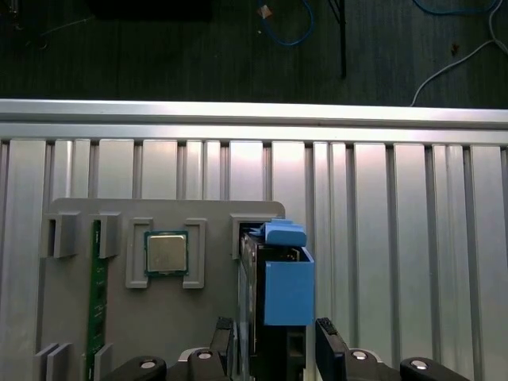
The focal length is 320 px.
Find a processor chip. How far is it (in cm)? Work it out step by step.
Location: (164, 246)
Endpoints: (165, 231), (166, 274)
Span in the image = sqrt((166 - 165)^2 + (274 - 231)^2) = 43 px
Real span: about 3.6 cm
Distance from the camera = focal length * real span / span in the image = 320 * 3.6 / 43 = 26.8 cm
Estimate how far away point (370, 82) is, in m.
1.161
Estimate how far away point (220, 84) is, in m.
1.118
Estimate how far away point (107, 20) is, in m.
1.112
